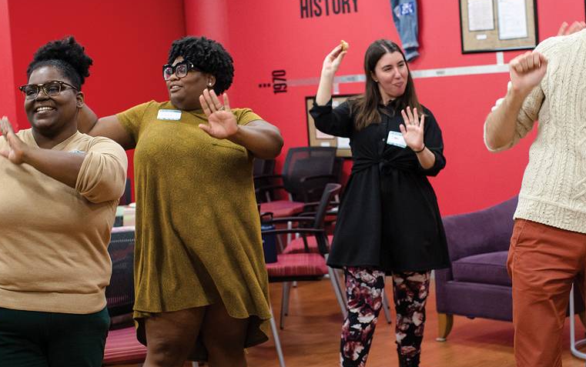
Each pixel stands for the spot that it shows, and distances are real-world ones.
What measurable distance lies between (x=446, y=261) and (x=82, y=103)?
2.05 metres

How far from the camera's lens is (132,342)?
4167 mm

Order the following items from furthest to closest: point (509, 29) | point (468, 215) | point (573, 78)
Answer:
point (509, 29) > point (468, 215) > point (573, 78)

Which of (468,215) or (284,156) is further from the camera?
(284,156)

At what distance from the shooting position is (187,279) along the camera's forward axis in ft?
12.0

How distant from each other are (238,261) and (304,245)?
2697 millimetres

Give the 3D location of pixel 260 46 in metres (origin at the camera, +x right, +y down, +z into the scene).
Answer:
(-0.30, -1.27, 9.13)

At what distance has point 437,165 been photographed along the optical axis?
4376mm

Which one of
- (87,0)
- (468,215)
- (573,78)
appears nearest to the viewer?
(573,78)

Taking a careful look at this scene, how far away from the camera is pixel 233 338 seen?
3.83 metres

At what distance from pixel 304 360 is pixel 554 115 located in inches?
126

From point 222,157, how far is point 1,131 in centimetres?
98

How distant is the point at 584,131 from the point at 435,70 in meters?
5.20

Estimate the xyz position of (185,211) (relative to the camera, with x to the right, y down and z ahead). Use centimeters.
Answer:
(-39, 10, 362)

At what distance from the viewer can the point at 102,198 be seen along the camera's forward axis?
9.43 ft

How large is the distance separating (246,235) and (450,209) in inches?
172

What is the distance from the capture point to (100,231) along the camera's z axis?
293cm

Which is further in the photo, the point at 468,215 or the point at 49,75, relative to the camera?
the point at 468,215

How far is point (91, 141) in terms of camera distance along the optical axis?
299 cm

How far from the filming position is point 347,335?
4425mm

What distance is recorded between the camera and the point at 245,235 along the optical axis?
12.2 ft

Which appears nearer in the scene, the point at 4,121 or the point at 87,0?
the point at 4,121

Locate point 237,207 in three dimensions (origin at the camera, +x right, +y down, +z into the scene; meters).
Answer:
(-0.21, 0.09, 3.67)
